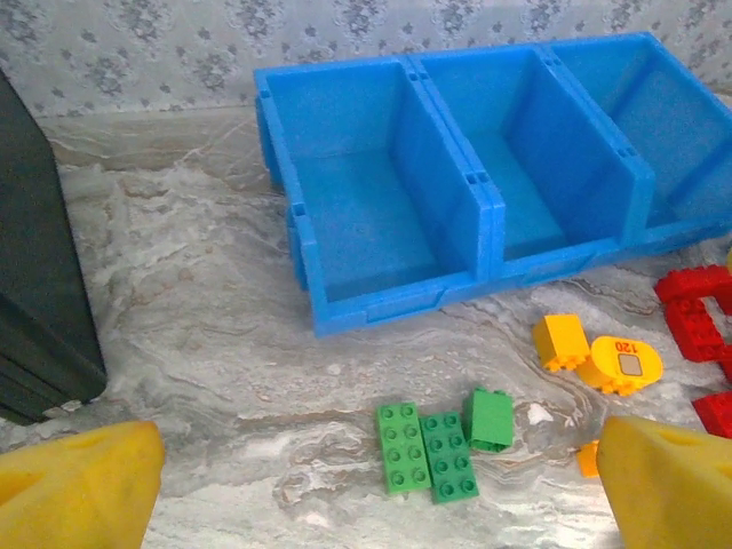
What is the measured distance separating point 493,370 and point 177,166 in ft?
1.285

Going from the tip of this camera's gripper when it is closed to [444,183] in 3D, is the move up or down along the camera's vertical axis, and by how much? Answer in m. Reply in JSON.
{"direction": "up", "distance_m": 0.116}

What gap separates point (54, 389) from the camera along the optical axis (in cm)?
30.0

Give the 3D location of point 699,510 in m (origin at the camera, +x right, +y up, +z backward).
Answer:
(0.048, -0.035, -0.065)

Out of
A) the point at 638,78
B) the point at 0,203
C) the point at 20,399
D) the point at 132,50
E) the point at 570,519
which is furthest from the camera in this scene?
the point at 638,78

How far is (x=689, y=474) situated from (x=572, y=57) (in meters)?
0.556

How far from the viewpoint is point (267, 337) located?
39.8 centimetres

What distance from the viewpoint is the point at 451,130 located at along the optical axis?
15.45 inches

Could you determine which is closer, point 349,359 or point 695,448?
point 695,448

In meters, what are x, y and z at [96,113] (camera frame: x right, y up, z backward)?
(-0.330, 0.194, -0.533)

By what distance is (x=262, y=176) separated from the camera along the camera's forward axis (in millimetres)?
495

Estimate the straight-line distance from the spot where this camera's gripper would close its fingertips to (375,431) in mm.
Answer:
287

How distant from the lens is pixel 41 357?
0.888ft

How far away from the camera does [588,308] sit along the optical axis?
1.466ft

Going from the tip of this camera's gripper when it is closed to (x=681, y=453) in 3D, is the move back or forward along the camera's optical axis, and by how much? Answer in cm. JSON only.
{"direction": "back", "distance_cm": 2.2}

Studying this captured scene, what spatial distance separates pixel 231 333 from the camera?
396 mm

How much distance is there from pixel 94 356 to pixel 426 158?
32.5 centimetres

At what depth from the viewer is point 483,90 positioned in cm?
50.7

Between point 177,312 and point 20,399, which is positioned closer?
point 20,399

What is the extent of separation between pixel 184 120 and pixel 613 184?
1.543 ft

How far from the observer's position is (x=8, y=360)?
0.835 ft

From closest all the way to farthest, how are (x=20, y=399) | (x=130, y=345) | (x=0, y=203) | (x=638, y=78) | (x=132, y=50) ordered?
(x=0, y=203) → (x=20, y=399) → (x=130, y=345) → (x=132, y=50) → (x=638, y=78)

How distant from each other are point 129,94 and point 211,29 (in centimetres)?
13.1

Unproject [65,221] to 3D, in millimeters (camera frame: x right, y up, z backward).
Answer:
(-275, 48, -399)

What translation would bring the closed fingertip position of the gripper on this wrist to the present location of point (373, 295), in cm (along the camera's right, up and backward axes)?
(0.0, 1.8, -27.2)

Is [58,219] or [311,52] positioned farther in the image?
[311,52]

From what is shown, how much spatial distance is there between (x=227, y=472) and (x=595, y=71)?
585 mm
